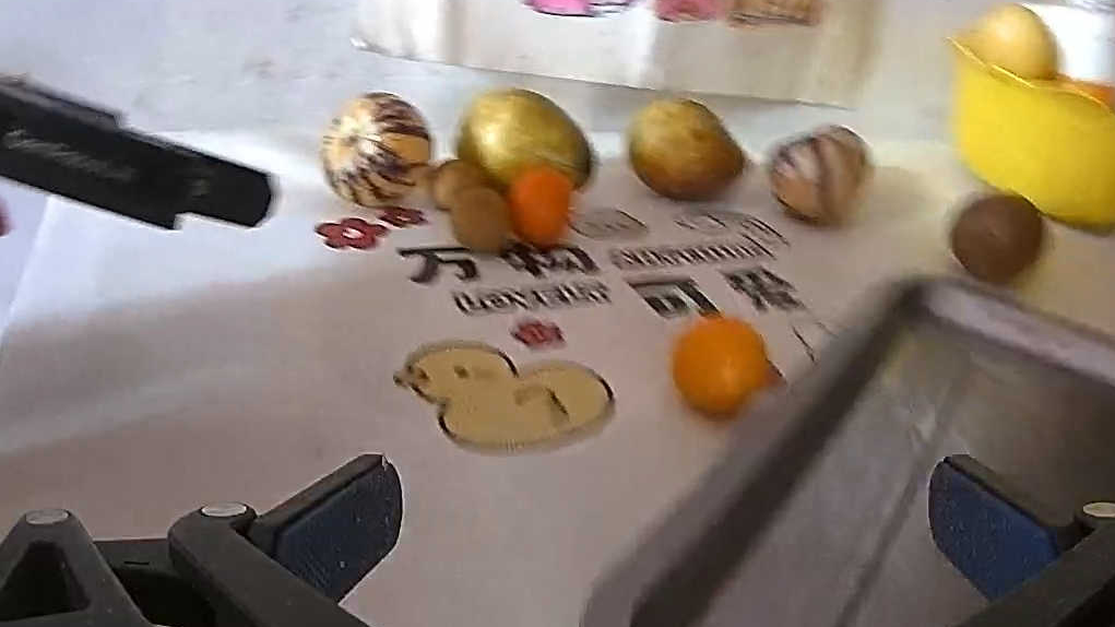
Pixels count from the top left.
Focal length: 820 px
> Is the lone orange at pixel (718, 366) more than 0.02 meters wide?
yes
> Would carrying the yellow bowl at pixel (1065, 153) to the metal tray at pixel (885, 497) move it farther from the camera or closer to the camera?
closer
> The yellow bowl at pixel (1065, 153) stays put while the lone orange at pixel (718, 366) is moved to it. Is that move closer to the camera or farther from the camera?
farther
> Horizontally in the photo, is the path from the yellow bowl at pixel (1065, 153) to the metal tray at pixel (885, 497) to the right or to the left?
left
> Seen in the photo, is the lone orange at pixel (718, 366) positioned left or right of the yellow bowl at pixel (1065, 153)?
left
